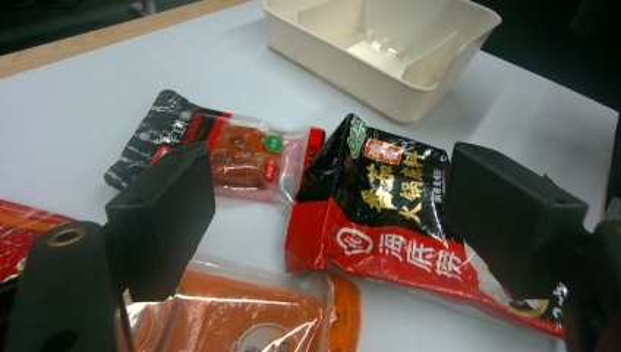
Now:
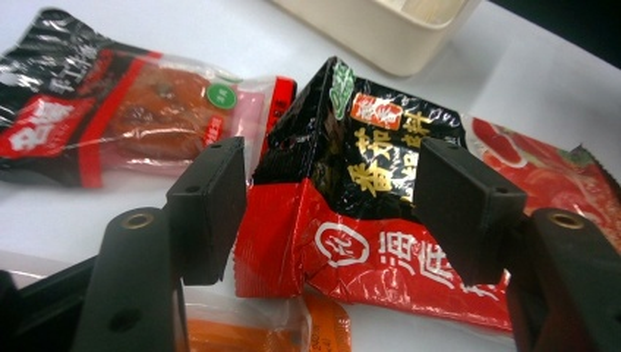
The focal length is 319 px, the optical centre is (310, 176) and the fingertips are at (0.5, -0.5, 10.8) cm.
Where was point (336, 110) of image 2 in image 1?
[352, 152]
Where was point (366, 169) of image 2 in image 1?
[374, 193]
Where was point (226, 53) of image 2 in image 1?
[274, 110]
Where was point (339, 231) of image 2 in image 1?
[353, 233]
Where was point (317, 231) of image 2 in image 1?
[338, 233]
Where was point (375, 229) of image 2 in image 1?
[378, 232]
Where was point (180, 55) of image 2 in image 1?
[243, 114]
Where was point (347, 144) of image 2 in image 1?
[361, 175]
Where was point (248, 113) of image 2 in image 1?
[291, 154]
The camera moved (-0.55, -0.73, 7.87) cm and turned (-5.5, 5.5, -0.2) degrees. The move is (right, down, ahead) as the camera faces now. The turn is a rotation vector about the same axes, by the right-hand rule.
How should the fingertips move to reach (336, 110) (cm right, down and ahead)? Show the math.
In image 1: (352, 152)
Lens distortion: small
Without the rotation = (352, 152) rotated by (5.5, -5.5, 0.2) degrees = (322, 121)
Parallax in x = 322 - 336 = -14 px
Pixels from centre = 322 - 310 = 12 px
Depth = (focal length * move right - pixels from centre * move ahead) / parallax = (319 * (-0.55) - 12 * 7.87) / (-14) = (-175.45 - 94.44) / (-14) = -269.89 / (-14) = 19.3 cm
Right of the camera = (x - centre x) * depth / focal length = (336 - 310) * 19.3 / 319 = 1.6 cm
Down from the camera = (y - centre y) * depth / focal length = (110 - 176) * 19.3 / 319 = -4.0 cm
From the fingertips = (right, down, depth) - fingertips = (1.6, -4.0, 19.3) - (0.5, -0.5, 10.8) = (1.1, -3.5, 8.5) cm
Between the fingers? no
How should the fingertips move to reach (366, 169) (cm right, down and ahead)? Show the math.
In image 1: (374, 193)
Lens distortion: small
Without the rotation = (374, 193) rotated by (5.5, -5.5, 0.2) degrees = (343, 162)
Parallax in x = 343 - 366 = -23 px
Pixels from centre = 343 - 310 = 33 px
Depth = (focal length * move right - pixels from centre * move ahead) / parallax = (319 * (-0.55) - 33 * 7.87) / (-23) = (-175.45 - 259.71) / (-23) = -435.16 / (-23) = 18.9 cm
Right of the camera = (x - centre x) * depth / focal length = (366 - 310) * 18.9 / 319 = 3.3 cm
Down from the camera = (y - centre y) * depth / focal length = (169 - 176) * 18.9 / 319 = -0.4 cm
From the fingertips = (right, down, depth) - fingertips = (3.3, -0.4, 18.9) - (0.5, -0.5, 10.8) = (2.8, 0.1, 8.1) cm
Between the fingers? no
